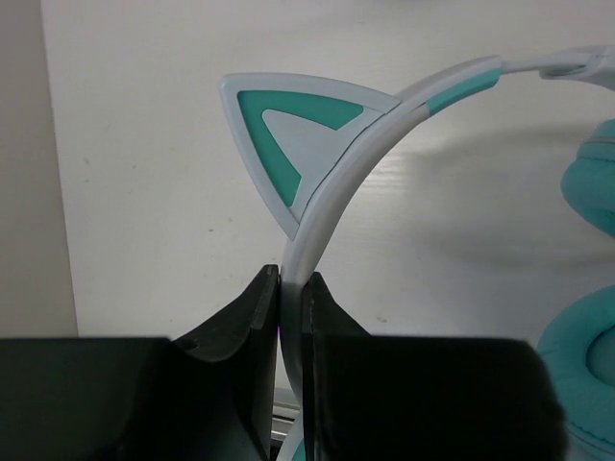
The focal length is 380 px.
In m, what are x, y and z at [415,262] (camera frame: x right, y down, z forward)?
(0.091, 0.024, 0.318)

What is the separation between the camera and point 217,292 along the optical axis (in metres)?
0.395

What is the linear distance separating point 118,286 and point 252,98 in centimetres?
40.8

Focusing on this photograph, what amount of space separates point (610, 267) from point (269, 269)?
10.39 inches

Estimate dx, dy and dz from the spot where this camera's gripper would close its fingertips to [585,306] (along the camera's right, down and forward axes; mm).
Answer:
(137, 18, 27)

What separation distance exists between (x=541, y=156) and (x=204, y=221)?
0.998ft

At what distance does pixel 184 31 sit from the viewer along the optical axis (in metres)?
0.368

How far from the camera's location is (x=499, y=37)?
27.5 centimetres

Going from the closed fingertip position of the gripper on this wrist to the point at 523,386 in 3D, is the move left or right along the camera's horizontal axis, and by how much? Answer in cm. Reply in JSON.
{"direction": "right", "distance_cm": 2.5}

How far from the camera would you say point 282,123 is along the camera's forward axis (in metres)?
0.109

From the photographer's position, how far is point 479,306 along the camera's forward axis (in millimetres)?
304

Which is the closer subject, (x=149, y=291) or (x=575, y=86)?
(x=575, y=86)

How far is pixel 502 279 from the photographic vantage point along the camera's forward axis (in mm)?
295

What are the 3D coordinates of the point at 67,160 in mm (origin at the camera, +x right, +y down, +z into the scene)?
(-287, -88, 447)

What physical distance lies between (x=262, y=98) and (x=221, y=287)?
12.18 inches

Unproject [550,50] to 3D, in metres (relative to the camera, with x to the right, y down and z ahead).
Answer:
(0.172, -0.130, 0.265)

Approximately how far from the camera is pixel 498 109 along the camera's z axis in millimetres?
281

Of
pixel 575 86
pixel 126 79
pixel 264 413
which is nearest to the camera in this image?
pixel 264 413

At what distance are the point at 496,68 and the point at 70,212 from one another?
1.609 feet

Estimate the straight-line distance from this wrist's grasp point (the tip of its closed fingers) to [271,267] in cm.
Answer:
0.9

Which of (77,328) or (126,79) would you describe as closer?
(126,79)

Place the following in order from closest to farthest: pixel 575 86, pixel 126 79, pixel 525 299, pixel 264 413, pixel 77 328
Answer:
pixel 264 413
pixel 575 86
pixel 525 299
pixel 126 79
pixel 77 328

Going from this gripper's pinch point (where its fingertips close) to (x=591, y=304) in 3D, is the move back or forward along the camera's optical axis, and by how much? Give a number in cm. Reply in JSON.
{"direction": "forward", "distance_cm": 2.5}

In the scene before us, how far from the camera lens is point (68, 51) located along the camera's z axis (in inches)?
16.68

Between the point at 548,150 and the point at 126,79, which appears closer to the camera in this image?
the point at 548,150

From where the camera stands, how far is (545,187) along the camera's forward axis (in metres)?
0.277

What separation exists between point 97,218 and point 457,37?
0.415m
